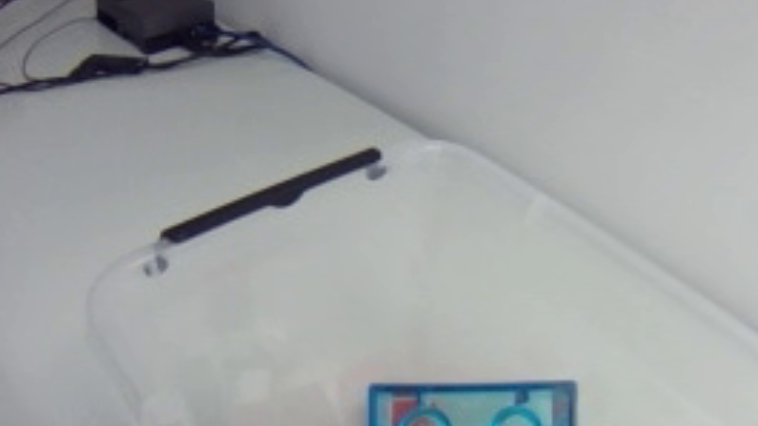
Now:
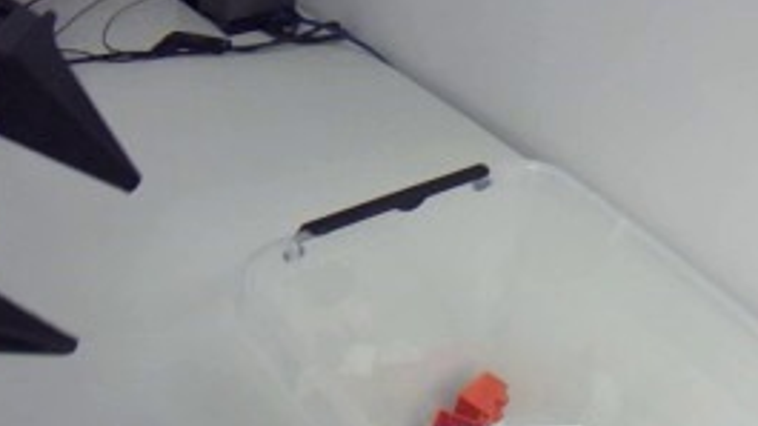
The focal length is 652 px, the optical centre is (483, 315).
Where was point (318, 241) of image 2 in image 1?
[180, 249]
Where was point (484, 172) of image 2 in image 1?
[376, 157]
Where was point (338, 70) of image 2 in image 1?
[256, 79]
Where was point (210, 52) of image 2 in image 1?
[127, 73]
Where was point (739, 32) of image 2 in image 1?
out of view
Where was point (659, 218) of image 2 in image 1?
[600, 203]
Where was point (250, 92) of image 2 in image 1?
[165, 109]
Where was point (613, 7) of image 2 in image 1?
out of view
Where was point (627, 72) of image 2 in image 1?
[553, 50]
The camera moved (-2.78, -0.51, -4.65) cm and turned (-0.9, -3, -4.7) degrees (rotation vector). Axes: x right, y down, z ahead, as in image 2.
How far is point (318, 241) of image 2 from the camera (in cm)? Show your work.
Same point in image 1: (180, 249)
Lens distortion: too large to triangulate
Depth ≈ 27.7 cm
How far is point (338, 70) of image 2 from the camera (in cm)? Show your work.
Same point in image 1: (256, 79)
Lens distortion: too large to triangulate
Depth ≈ 78.8 cm
